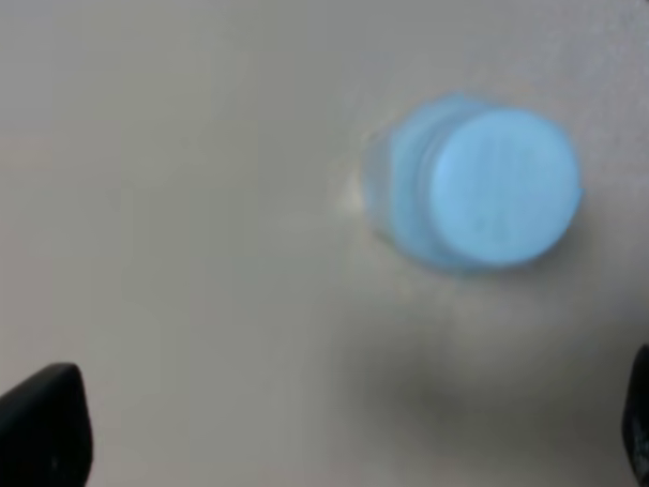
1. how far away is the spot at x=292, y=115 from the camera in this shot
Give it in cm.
Roughly 33.8 cm.
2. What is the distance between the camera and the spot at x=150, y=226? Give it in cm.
It's roughly 33.3 cm from the lens.
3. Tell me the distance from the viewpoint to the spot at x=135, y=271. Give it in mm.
Roughly 333 mm from the viewpoint.
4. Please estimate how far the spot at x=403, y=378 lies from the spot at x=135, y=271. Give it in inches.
Roughly 5.8 in in a straight line.
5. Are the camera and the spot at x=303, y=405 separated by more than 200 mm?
yes
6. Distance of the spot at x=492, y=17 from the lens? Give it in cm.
Estimated at 34.3 cm.
